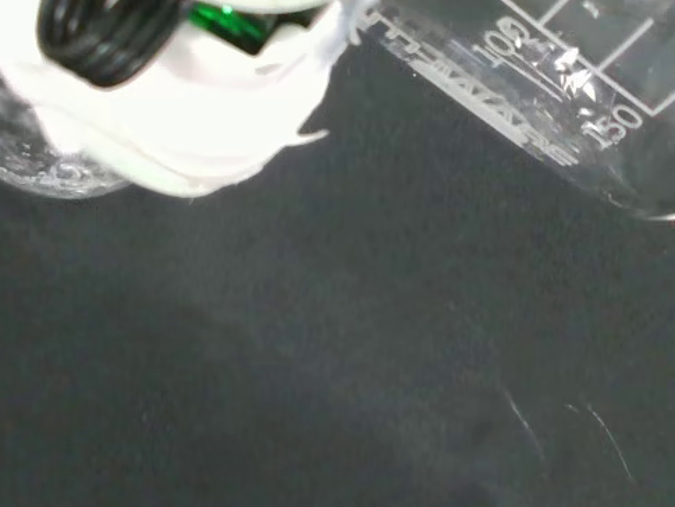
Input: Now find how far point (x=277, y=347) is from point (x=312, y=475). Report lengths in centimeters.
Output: ~3.8 cm
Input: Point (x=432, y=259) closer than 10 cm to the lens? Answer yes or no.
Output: No
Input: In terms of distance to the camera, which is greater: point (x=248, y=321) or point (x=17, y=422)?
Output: Point (x=248, y=321)
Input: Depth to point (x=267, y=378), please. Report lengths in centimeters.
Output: ~24.4 cm
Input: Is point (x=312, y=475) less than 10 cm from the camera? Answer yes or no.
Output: No
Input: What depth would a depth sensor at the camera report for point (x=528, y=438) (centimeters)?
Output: ~28.4 cm
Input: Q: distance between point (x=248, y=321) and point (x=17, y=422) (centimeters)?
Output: ~6.7 cm
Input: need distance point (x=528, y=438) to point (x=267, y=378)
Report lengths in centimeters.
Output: ~9.7 cm
